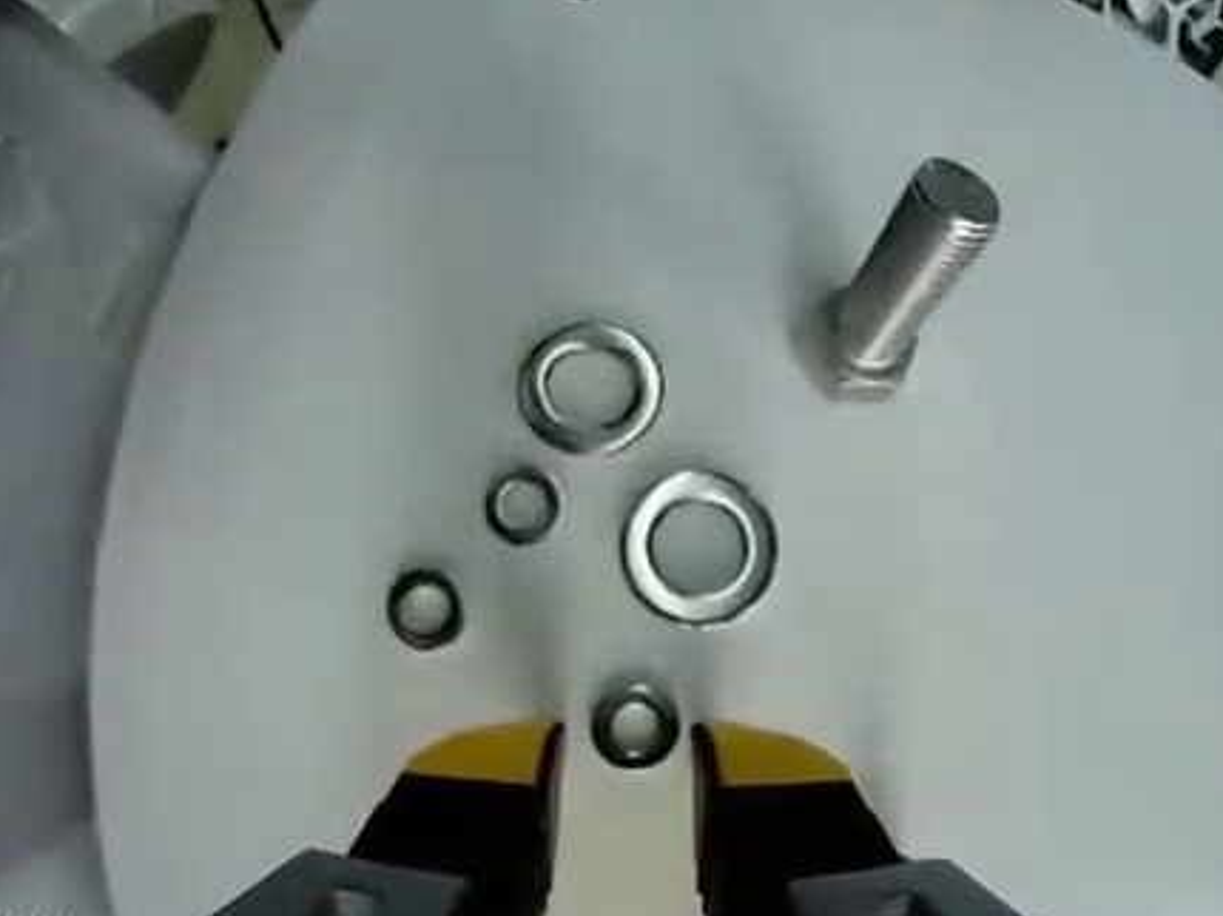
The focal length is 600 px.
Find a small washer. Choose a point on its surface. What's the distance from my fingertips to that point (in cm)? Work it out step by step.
Where the fingertips would meet: at (620, 736), depth ≈ 12.5 cm
Small washer: at (593, 337), depth ≈ 15.4 cm
Ahead = object depth - fingertip depth = 15.4 - 12.5 = 2.9 cm
Right of the fingertips ≈ -0.6 cm
Down from the fingertips ≈ -9.4 cm
Straight-line distance = √(ahead² + right² + down²) = √(2.9² + (-0.6)² + (-9.4)²) = 9.9 cm
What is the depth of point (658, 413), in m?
0.147
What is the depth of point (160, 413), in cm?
15.2
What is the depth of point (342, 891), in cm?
5.1
